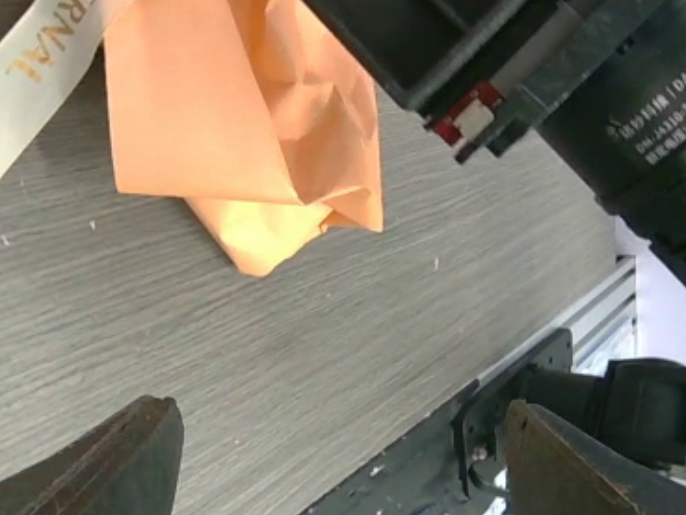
From the lens, the spot at [329, 502] is about 40 cm away.
The picture puts the spot at [497, 504] at a depth of 56 cm.
Depth-wise, of the spot at [657, 242] and the spot at [415, 408], the nearer is the spot at [657, 242].
The estimated depth of the spot at [434, 246] from the camera is 47 cm.
The spot at [545, 343] appears at a camera distance of 61 cm.
The spot at [307, 211] sits 31 cm from the camera.
